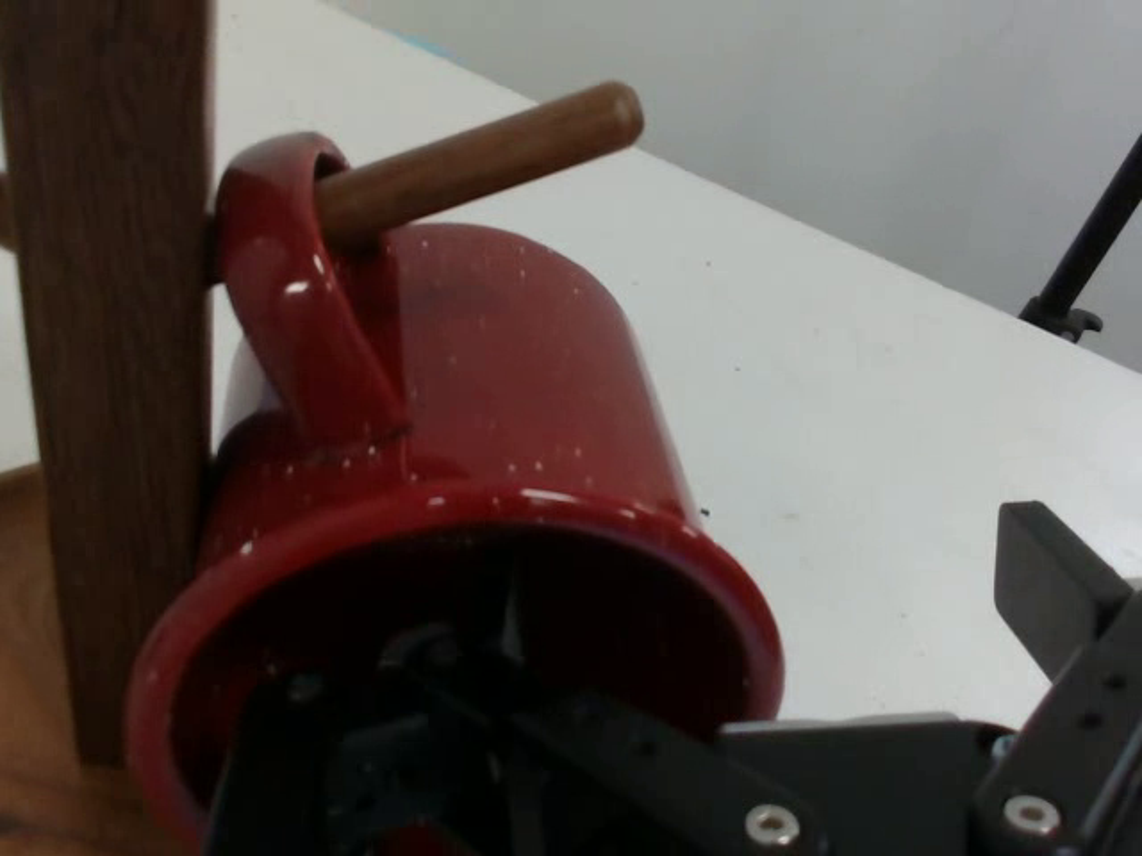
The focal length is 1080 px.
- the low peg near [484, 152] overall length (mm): 47
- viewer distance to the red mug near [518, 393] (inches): 6
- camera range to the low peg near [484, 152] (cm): 15
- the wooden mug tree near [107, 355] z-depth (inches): 6
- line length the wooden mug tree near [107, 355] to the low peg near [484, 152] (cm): 6
